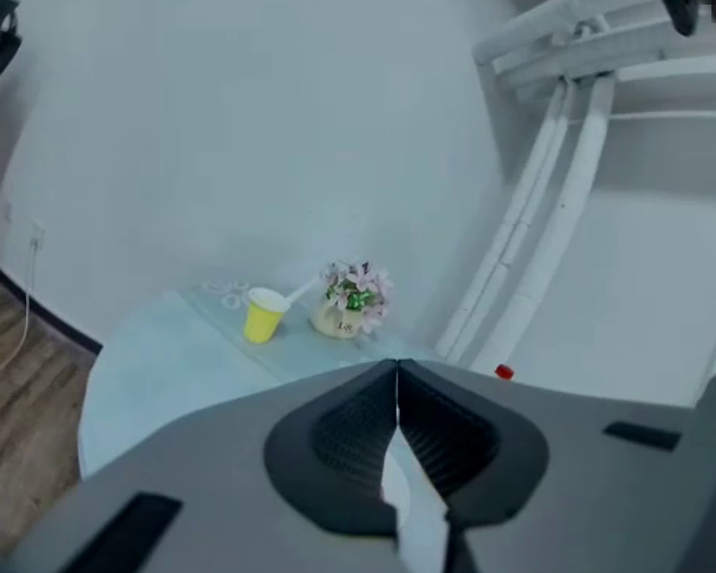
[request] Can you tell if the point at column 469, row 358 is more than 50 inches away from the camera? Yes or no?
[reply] no
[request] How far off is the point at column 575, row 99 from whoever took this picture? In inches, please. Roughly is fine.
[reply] about 19 inches
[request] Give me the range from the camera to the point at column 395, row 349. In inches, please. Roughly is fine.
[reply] about 25 inches
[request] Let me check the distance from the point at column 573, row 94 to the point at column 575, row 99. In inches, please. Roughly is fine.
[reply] about 1 inch
